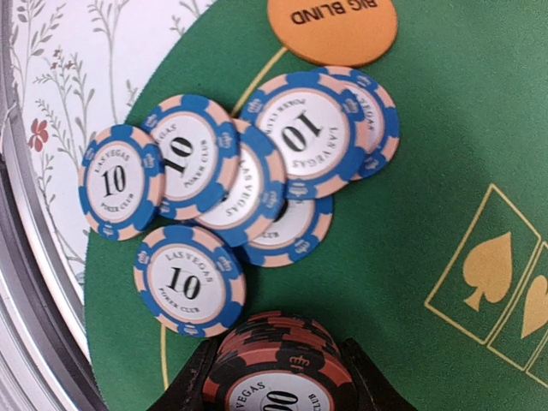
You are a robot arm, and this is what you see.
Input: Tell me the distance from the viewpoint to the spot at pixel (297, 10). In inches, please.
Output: About 3.5 in.
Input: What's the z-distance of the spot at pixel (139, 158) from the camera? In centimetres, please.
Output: About 8.6 cm.
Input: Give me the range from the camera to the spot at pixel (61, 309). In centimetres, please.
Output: About 11.0 cm.
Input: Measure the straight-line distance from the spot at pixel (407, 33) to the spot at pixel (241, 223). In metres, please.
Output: About 0.095 m.
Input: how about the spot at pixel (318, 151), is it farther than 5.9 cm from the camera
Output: Yes.
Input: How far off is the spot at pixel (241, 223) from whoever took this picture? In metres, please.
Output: About 0.085 m.
